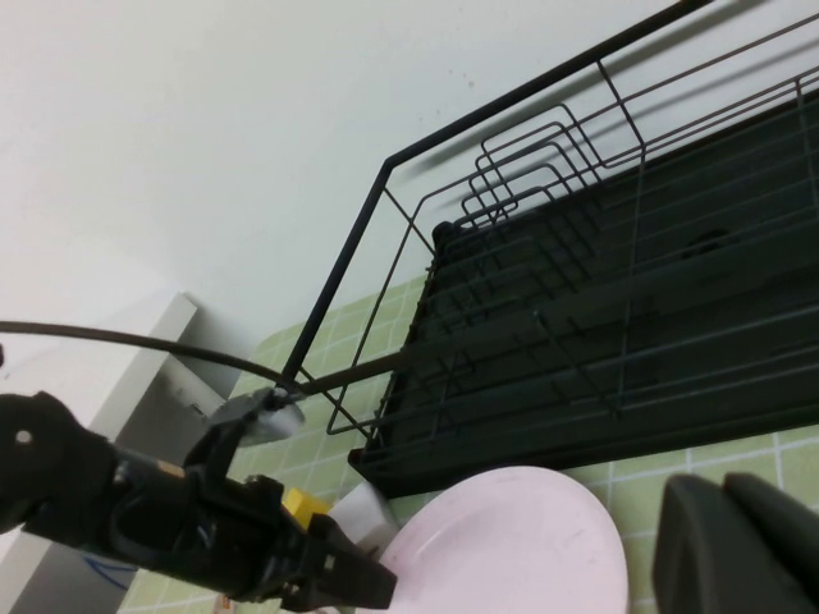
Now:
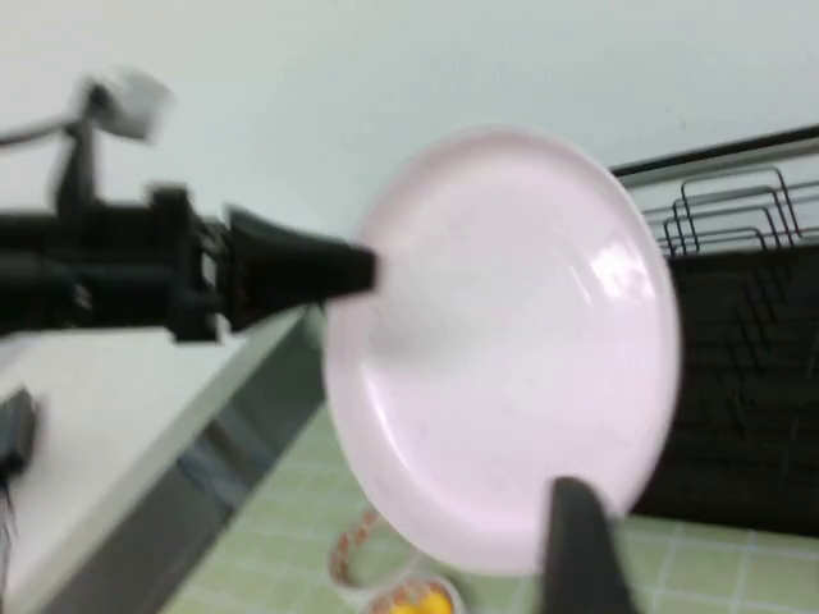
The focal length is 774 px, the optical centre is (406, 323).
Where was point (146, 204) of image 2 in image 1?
moved
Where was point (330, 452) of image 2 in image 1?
hidden
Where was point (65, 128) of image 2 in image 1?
moved
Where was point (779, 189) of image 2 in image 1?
[571, 126]
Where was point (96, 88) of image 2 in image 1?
moved
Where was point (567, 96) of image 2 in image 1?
[352, 78]
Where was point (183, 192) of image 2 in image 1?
moved
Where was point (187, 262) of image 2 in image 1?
moved
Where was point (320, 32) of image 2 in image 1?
[89, 65]
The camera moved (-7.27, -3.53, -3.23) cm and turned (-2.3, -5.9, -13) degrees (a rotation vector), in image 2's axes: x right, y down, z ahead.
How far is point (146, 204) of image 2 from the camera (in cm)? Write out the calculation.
Same point in image 1: it moved, so can't triangulate
Estimated depth ≈ 34.0 cm
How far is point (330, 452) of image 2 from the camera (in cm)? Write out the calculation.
Same point in image 1: hidden, so can't triangulate
Estimated depth ≈ 78.3 cm
